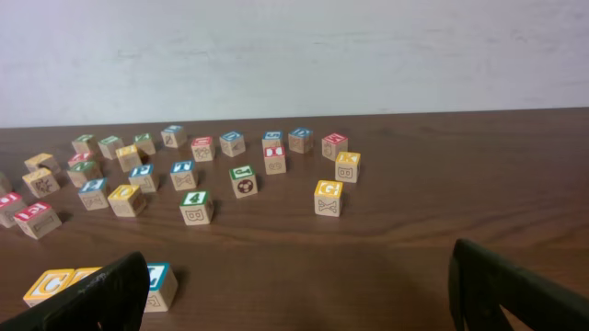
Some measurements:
> Robot, is the wooden letter block at (x=328, y=191) under 20 centimeters from your finger tips? True or false?
False.
